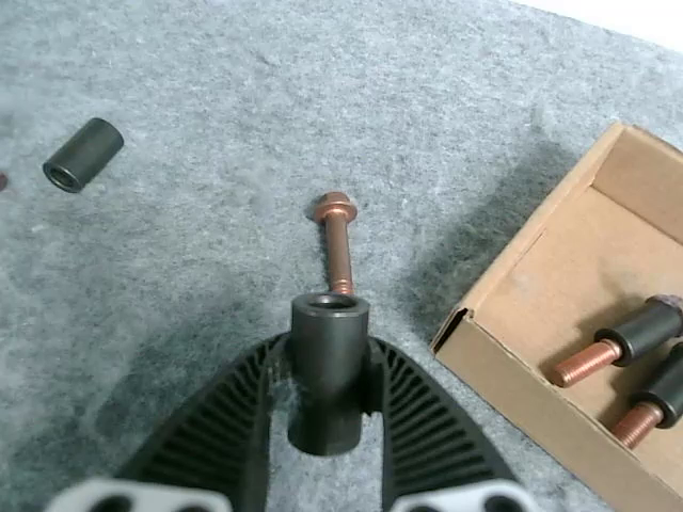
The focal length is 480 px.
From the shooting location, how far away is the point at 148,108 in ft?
0.816

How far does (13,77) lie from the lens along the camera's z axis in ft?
0.805

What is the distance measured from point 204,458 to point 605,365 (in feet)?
0.562

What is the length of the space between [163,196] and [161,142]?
0.035 metres

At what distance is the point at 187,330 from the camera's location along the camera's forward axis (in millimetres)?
184

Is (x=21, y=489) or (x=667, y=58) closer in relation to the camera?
(x=21, y=489)

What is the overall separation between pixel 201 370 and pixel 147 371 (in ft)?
0.060

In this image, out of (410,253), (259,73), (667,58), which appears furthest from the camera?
(667,58)

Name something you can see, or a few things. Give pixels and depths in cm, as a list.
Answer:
- black sleeve (328, 374): 11.8 cm

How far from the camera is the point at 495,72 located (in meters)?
0.319

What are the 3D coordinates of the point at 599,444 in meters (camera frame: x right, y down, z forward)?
(0.077, 0.059, 0.152)

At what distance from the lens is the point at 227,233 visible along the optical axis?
0.213 m

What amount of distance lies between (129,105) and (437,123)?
0.545 ft

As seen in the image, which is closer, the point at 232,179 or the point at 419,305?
the point at 419,305

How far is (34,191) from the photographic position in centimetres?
20.8

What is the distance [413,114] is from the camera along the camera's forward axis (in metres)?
0.281

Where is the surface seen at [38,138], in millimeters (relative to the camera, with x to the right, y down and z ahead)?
(-148, -55, 225)

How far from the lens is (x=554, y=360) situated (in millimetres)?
201
